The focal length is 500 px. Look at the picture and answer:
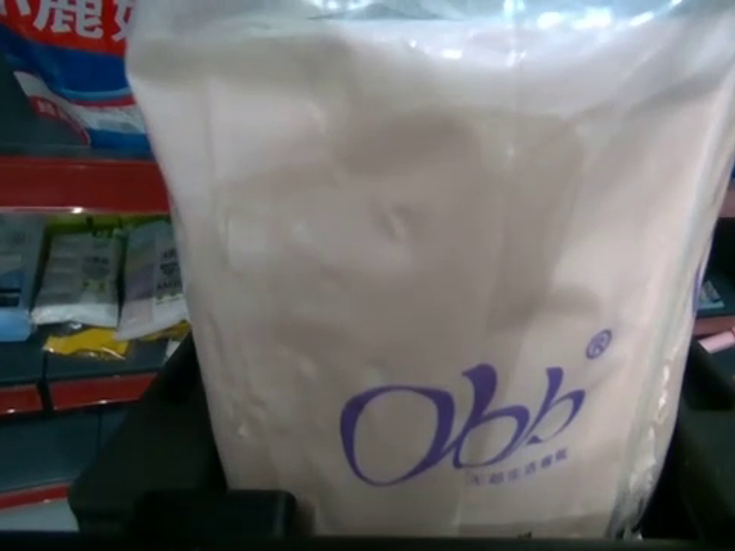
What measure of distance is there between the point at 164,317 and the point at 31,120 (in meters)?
0.36

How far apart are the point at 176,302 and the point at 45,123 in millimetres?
342

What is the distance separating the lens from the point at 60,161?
0.35 meters

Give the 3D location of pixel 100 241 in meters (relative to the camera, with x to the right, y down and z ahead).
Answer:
(-0.384, -0.049, 0.737)

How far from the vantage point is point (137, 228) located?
755 millimetres

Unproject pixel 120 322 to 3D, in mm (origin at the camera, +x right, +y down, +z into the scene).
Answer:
(-330, 63, 684)

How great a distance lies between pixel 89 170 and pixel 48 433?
81.4cm

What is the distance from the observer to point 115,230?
29.75 inches

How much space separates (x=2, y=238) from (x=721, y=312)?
1.28 metres

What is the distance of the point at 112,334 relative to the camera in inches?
27.02

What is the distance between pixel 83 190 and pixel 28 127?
2.17 inches

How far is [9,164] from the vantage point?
341 mm

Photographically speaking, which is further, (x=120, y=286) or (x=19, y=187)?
(x=120, y=286)

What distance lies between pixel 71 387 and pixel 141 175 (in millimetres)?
439

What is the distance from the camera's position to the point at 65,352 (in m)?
0.68

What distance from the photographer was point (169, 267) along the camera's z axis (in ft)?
2.29

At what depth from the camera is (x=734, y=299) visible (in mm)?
1054

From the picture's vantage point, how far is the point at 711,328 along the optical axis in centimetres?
101.0

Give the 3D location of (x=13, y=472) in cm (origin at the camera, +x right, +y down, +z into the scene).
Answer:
(-63.0, 35.0, 91.8)
